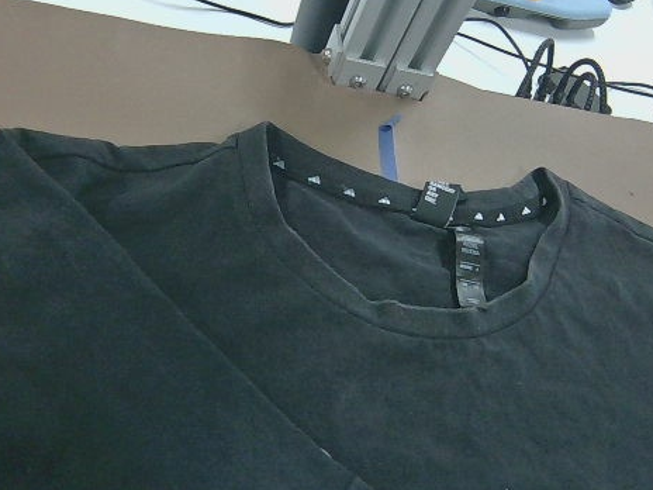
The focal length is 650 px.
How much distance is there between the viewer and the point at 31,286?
26.6 centimetres

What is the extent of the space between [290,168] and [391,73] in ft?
0.324

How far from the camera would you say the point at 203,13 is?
0.584 meters

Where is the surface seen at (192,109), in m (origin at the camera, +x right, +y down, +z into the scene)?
(-0.075, -0.076, 0.366)

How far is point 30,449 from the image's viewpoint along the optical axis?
0.239m

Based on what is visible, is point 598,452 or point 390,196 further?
point 390,196

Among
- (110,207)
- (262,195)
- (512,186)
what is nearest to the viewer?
(110,207)

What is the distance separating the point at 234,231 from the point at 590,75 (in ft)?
1.290

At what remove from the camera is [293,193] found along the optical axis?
0.350 m

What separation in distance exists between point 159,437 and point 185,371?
0.092ft

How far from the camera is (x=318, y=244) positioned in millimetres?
336

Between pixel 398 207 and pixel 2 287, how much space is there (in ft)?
0.657

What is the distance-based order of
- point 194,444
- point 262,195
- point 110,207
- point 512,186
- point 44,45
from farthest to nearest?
point 512,186
point 44,45
point 262,195
point 110,207
point 194,444

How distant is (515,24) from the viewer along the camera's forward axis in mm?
730

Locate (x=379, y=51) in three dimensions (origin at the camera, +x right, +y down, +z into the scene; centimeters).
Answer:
(3.2, -11.7, 38.9)

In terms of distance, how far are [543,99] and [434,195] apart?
272mm

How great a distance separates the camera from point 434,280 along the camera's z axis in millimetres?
345

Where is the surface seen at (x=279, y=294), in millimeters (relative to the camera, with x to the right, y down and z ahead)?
(-22, 23, 311)

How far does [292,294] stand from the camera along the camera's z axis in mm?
312

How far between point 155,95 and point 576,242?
261mm

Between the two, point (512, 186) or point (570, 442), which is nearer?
point (570, 442)

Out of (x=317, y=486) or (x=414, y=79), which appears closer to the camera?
(x=317, y=486)

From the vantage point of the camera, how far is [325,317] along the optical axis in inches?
12.24
